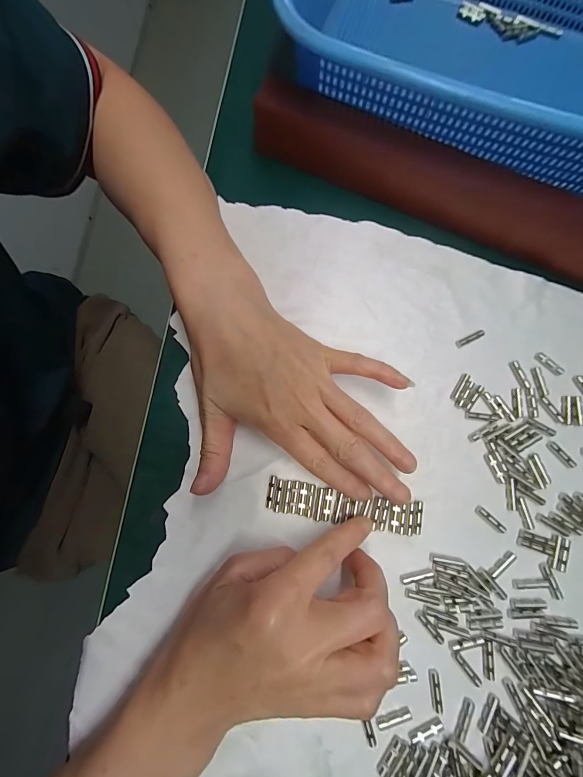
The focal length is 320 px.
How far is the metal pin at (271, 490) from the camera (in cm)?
20.4
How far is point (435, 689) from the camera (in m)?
0.184
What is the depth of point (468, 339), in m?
0.224
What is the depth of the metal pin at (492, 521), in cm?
20.5
